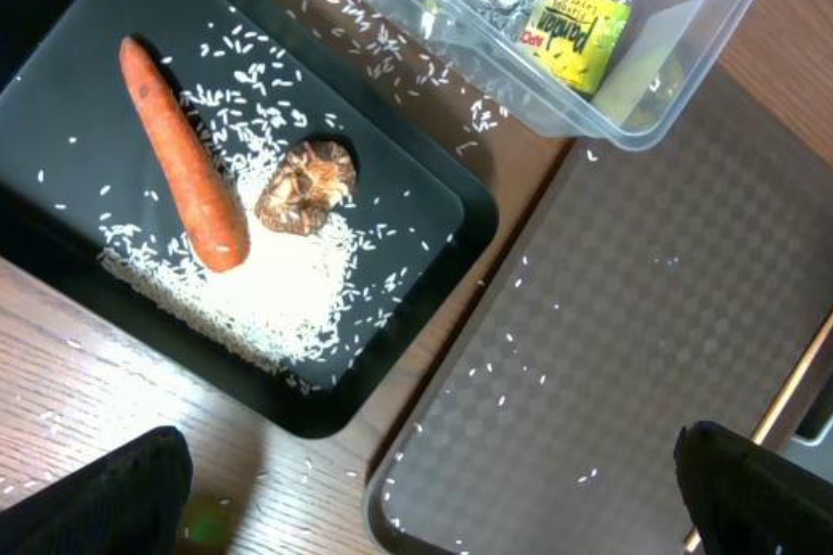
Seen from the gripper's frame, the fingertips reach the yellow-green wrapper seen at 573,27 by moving 0.088 m right, 0.065 m up and 0.289 m forward.
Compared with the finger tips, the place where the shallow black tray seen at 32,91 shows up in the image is higher.
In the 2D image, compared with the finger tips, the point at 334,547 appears lower.
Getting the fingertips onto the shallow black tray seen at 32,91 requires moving 0.220 m left, 0.036 m up and 0.223 m forward.
